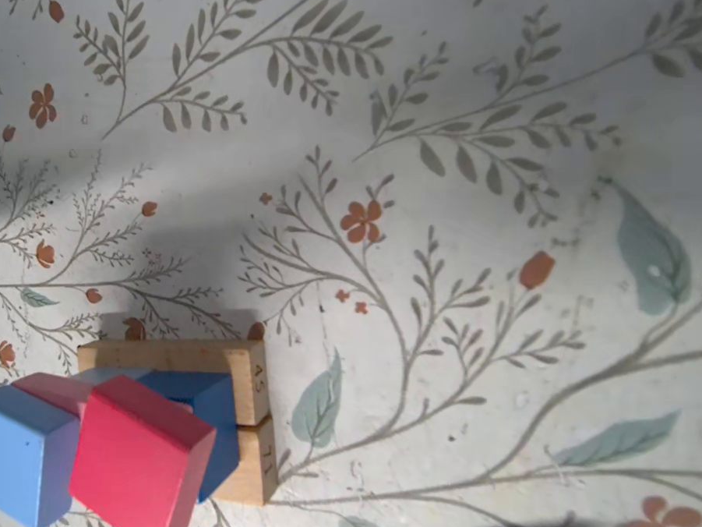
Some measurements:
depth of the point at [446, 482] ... 17.9 cm
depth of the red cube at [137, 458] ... 11.4 cm
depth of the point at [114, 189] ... 19.5 cm
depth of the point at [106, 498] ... 11.7 cm
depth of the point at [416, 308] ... 17.6 cm
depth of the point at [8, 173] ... 20.5 cm
